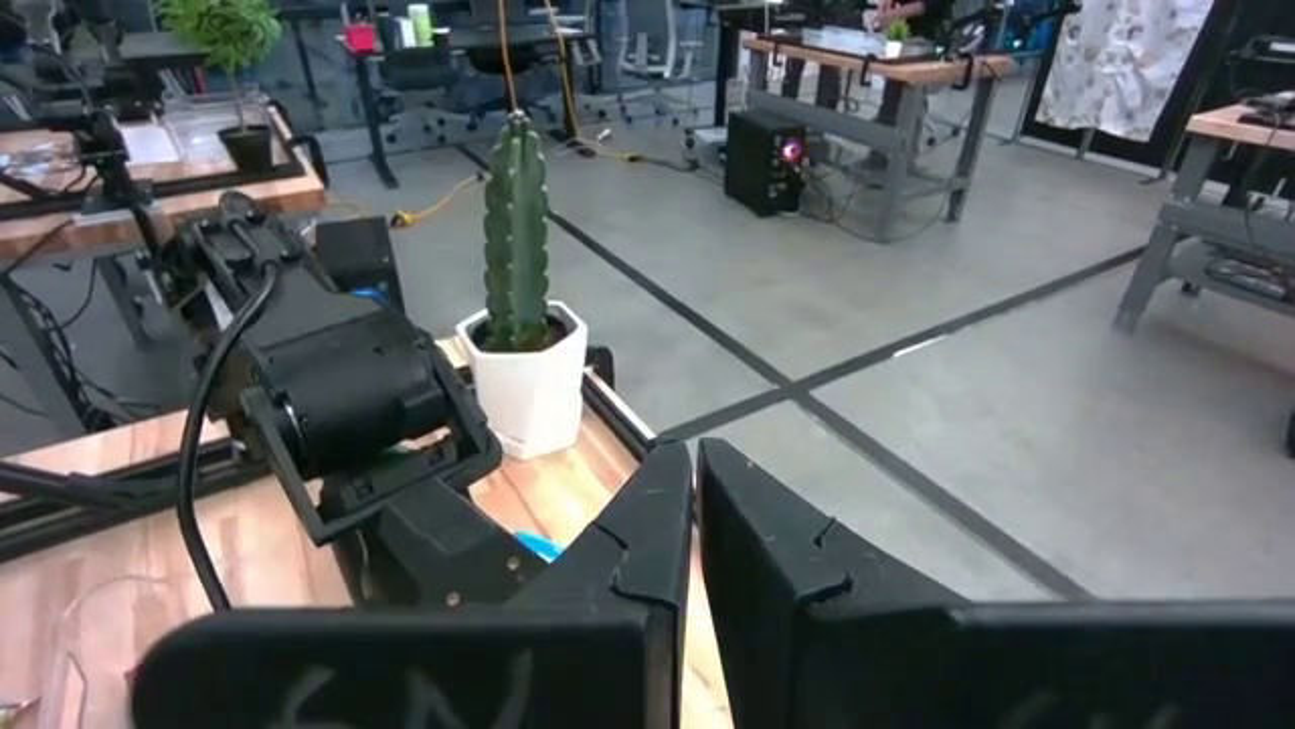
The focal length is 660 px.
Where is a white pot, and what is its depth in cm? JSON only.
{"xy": [529, 383], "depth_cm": 70.2}
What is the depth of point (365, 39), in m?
3.773
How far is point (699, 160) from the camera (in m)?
4.458
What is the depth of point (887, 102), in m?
3.295
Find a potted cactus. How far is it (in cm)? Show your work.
Location: (523, 337)
Endpoints: (485, 184), (551, 449)
Size in pixels = sqrt((551 - 485)^2 + (449 - 184)^2) = 273 px
Physical size ≈ 30.3 cm
Depth = focal length * physical size / size in pixels = 660 * 30.3 / 273 = 73.3 cm
